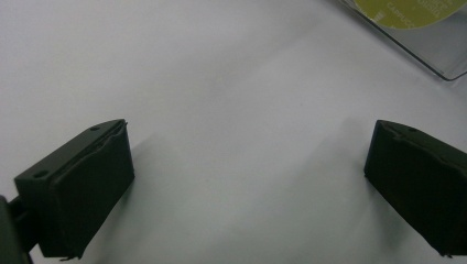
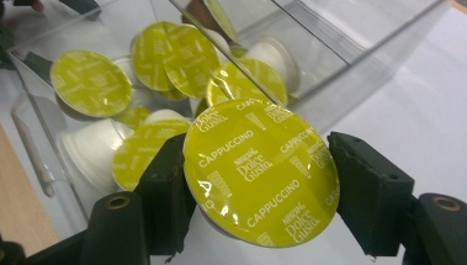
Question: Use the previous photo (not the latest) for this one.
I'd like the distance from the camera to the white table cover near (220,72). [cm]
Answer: around 11.5 centimetres

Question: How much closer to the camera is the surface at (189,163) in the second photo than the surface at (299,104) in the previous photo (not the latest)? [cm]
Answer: 2.7 centimetres

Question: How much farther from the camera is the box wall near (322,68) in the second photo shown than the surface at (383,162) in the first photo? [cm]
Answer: 21.9 centimetres

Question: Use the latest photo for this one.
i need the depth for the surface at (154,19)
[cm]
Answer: around 22.8 centimetres

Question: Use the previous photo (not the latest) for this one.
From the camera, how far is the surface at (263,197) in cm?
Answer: around 9.3 centimetres

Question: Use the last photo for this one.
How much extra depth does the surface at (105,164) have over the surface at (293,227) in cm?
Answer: around 8.3 centimetres

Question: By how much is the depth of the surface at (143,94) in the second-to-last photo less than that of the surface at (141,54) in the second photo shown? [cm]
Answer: 9.1 centimetres

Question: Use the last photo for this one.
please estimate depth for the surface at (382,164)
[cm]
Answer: around 7.2 centimetres

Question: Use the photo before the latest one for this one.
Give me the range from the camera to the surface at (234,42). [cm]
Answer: around 12.2 centimetres

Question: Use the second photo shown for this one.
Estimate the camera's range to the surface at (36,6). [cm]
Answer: around 30.5 centimetres

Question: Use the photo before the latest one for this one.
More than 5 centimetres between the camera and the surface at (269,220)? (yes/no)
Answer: yes

